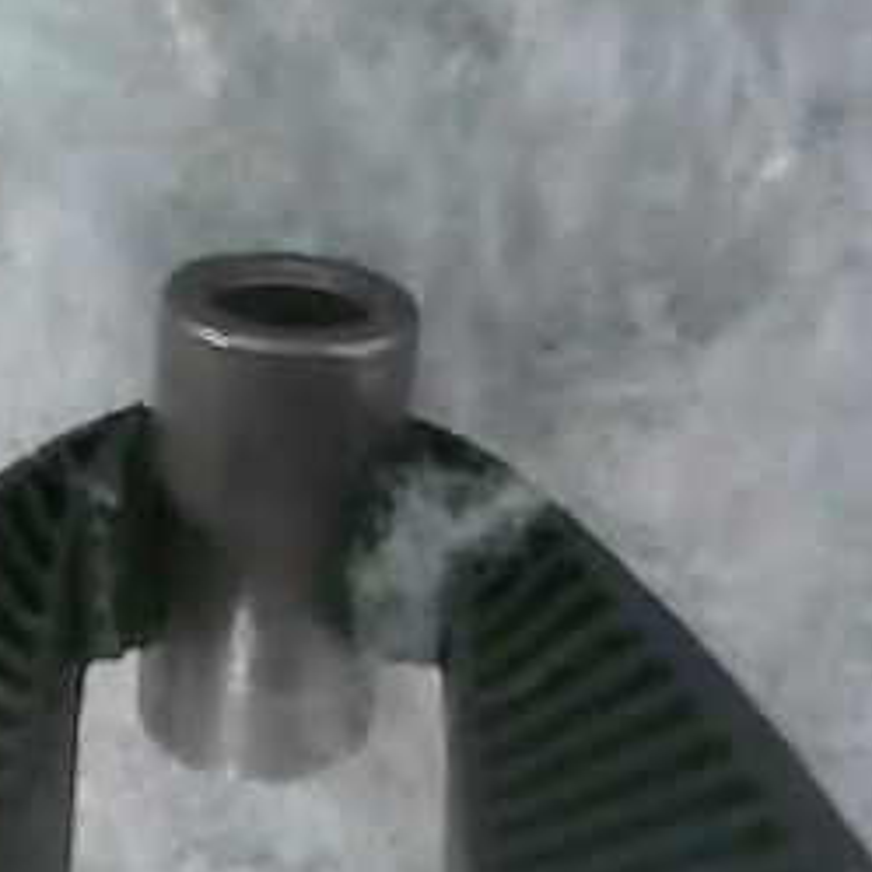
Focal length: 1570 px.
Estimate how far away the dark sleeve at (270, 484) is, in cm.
11.8
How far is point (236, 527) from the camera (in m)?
0.111
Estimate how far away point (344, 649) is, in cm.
11.5
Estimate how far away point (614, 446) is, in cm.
13.2
